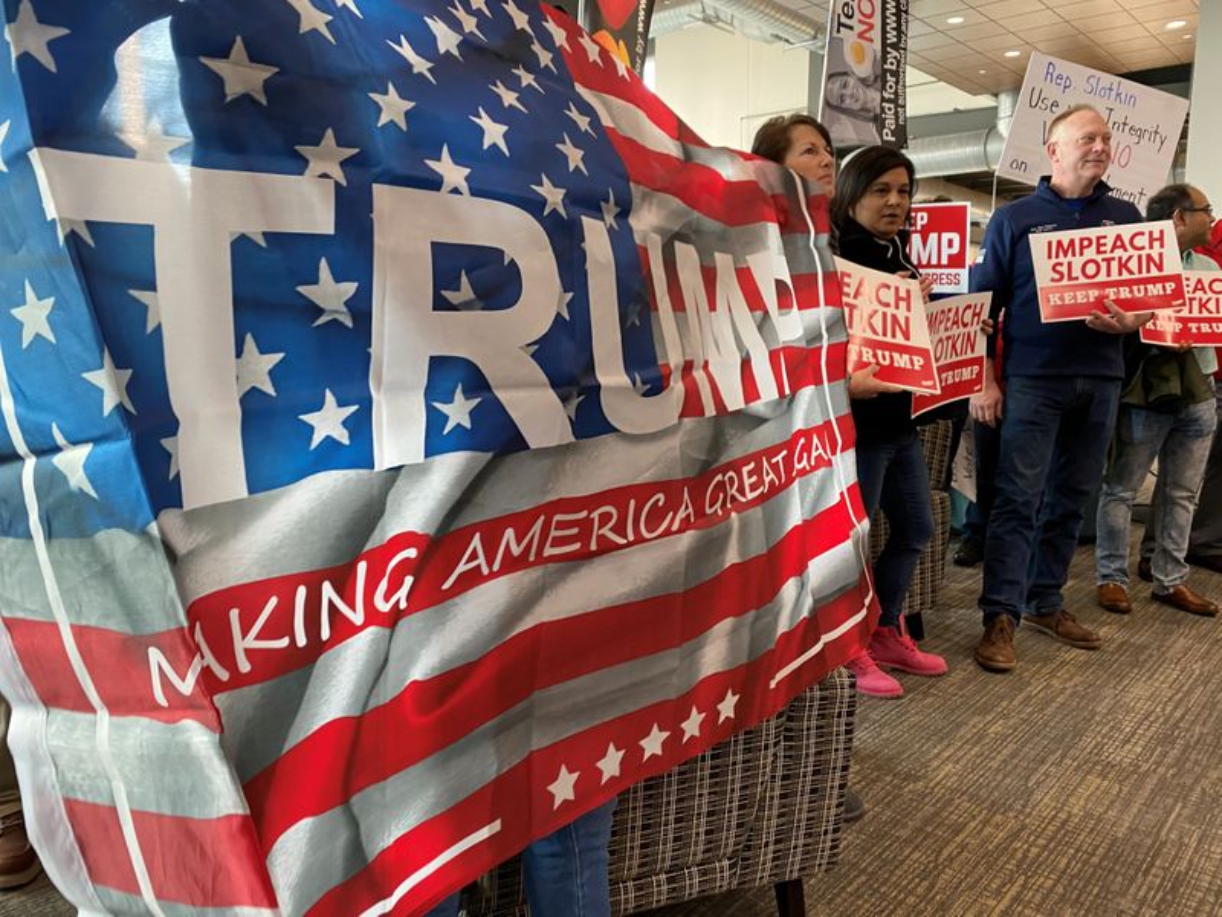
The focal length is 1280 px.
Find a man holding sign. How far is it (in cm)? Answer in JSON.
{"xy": [1048, 395], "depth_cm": 405.7}
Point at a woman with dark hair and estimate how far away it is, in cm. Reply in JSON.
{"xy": [886, 413], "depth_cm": 355.1}
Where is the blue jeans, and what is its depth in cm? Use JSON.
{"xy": [1042, 486], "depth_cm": 410.5}
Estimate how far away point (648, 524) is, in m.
2.294
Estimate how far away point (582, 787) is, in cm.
220.2
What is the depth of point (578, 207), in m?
2.203
